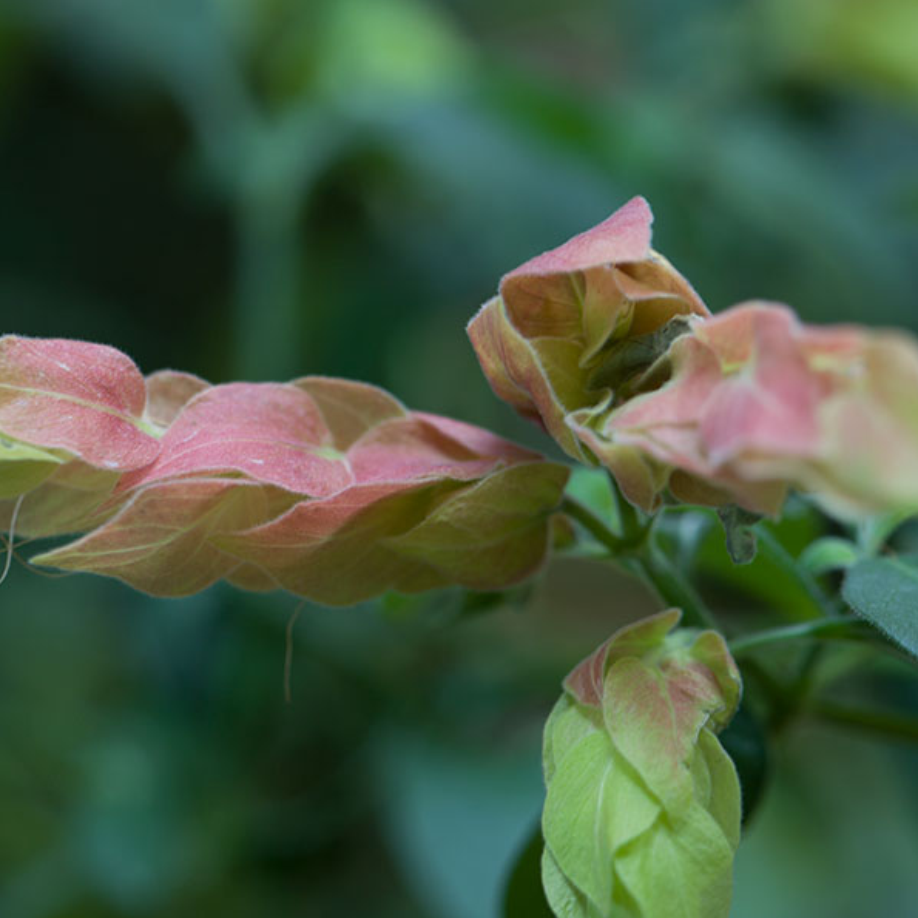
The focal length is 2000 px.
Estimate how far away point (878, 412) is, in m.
0.152
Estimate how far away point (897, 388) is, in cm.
15.2
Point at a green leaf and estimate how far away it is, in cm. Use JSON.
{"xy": [747, 756], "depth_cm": 19.8}
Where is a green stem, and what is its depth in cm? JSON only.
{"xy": [909, 730], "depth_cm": 23.0}
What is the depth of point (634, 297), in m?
0.174
